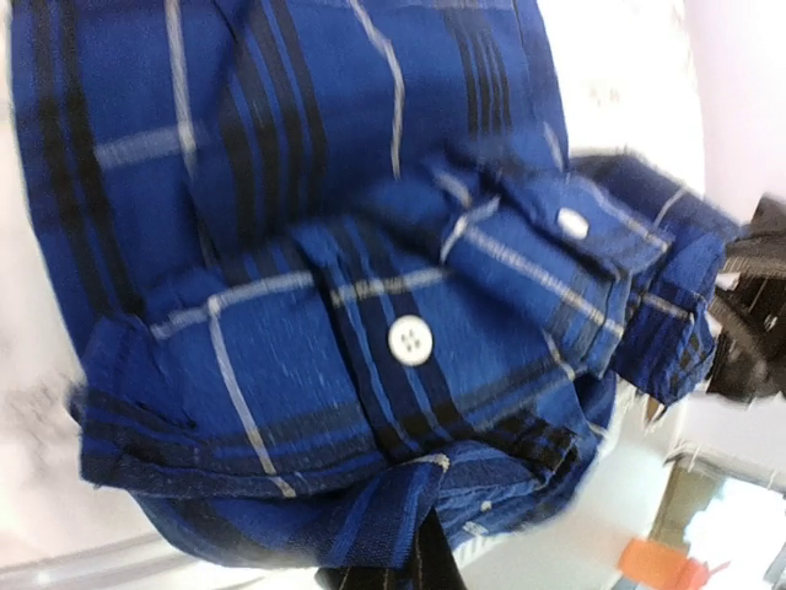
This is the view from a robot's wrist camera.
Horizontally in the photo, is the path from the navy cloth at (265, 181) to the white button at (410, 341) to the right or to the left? right
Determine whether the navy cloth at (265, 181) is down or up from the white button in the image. up
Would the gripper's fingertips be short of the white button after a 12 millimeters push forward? yes
